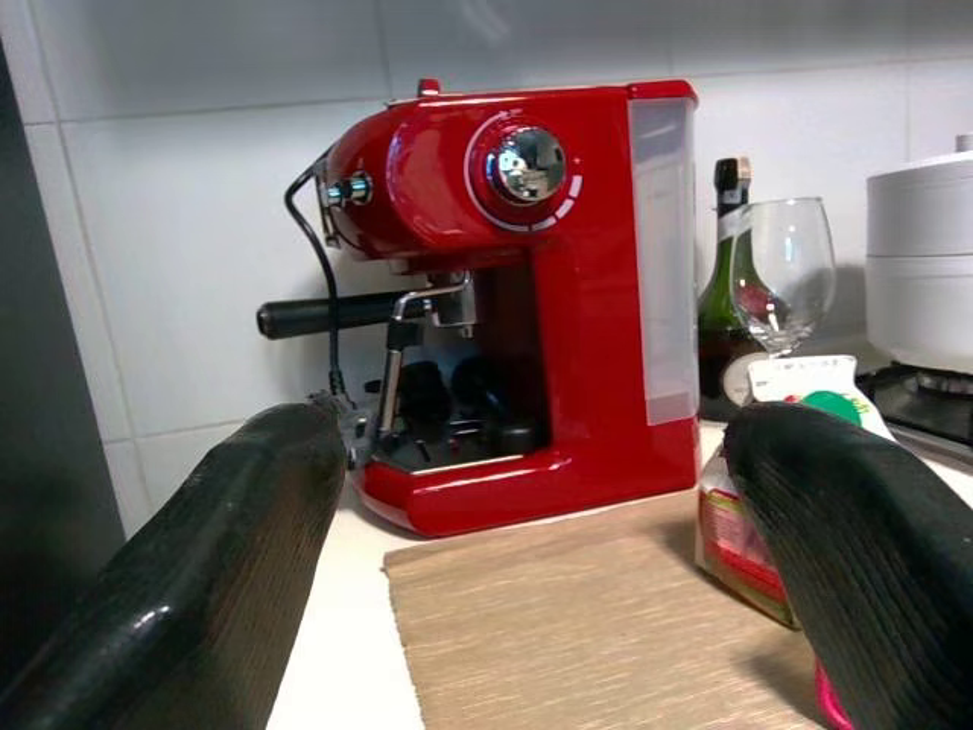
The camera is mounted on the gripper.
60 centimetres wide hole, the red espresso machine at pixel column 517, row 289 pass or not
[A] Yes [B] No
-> A
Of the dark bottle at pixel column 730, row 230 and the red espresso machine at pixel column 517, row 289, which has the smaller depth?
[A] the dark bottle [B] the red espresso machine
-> B
